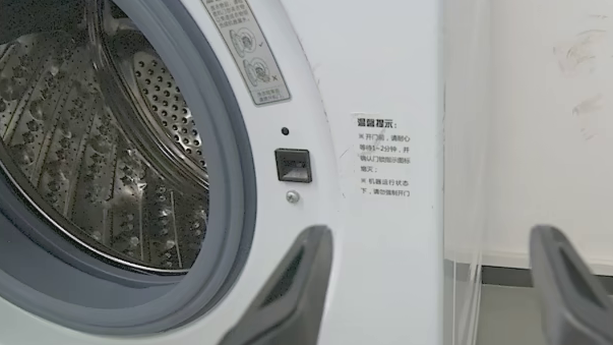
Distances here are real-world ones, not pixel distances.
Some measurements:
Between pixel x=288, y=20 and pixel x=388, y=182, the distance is 4 in.
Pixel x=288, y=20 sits 11 in from the camera.
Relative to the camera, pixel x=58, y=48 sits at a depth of 30 in.
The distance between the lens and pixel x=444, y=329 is 13 in.
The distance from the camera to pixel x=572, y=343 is 3 in.
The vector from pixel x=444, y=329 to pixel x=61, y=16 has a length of 26 in.
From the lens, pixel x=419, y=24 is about 10 in away.
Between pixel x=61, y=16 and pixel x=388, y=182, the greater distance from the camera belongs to pixel x=61, y=16.
